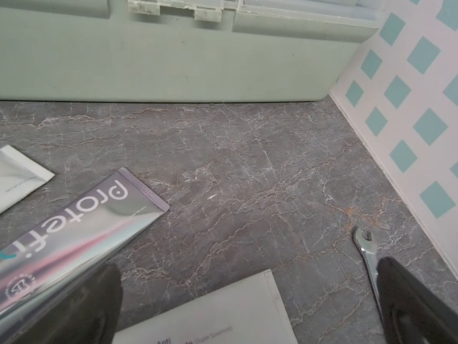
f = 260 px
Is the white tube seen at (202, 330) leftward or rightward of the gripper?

left

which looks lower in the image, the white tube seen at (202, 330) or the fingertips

the white tube seen at (202, 330)

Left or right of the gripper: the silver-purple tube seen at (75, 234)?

left

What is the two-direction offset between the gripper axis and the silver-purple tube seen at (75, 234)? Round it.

left 11 cm, then down 3 cm

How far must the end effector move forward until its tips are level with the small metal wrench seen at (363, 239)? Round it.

~11 cm

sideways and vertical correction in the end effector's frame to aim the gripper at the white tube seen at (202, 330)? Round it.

left 3 cm, then down 6 cm

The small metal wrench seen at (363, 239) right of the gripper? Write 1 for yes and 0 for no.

1

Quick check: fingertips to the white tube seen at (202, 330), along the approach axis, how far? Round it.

~2 cm

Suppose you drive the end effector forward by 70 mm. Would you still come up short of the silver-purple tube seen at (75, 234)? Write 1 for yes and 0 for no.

0

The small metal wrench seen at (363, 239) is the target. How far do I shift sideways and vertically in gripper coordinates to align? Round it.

right 10 cm, then down 9 cm

